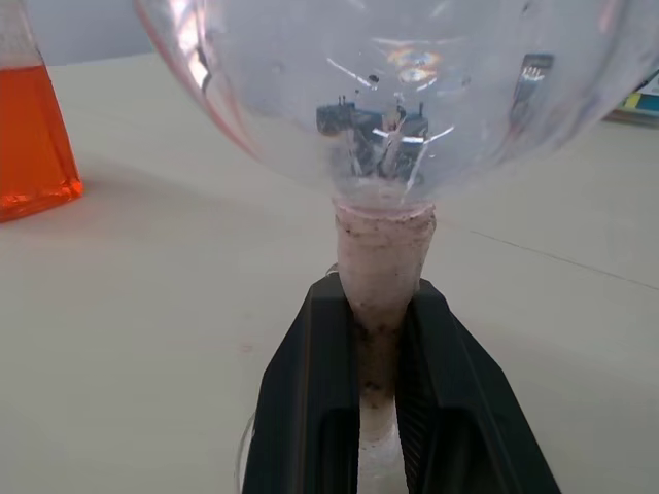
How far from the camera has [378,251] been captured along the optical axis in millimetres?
67

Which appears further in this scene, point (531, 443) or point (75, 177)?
point (75, 177)

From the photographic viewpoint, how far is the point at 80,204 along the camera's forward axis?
212mm

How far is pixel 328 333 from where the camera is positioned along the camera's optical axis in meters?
0.066

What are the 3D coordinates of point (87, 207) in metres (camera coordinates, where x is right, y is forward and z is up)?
(-0.125, 0.209, 0.021)

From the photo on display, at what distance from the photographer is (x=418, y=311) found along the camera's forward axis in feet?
0.235

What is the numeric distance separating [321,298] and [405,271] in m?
0.015

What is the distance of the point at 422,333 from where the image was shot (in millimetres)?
67

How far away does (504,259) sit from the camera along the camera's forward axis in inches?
7.12

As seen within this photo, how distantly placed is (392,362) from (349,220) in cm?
3.1

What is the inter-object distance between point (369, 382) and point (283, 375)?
0.93 inches

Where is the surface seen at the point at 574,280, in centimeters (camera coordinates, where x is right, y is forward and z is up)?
(10.5, 17.0, -1.4)

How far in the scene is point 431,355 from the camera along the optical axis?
0.064 m

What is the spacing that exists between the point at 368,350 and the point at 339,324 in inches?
0.46

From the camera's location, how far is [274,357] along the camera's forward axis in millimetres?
65

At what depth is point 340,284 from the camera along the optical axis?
76 mm

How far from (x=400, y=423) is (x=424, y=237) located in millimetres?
36

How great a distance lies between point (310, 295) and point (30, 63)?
21.8cm

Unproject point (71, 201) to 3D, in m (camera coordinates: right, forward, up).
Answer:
(-0.136, 0.215, 0.025)

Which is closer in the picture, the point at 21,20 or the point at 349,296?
the point at 349,296
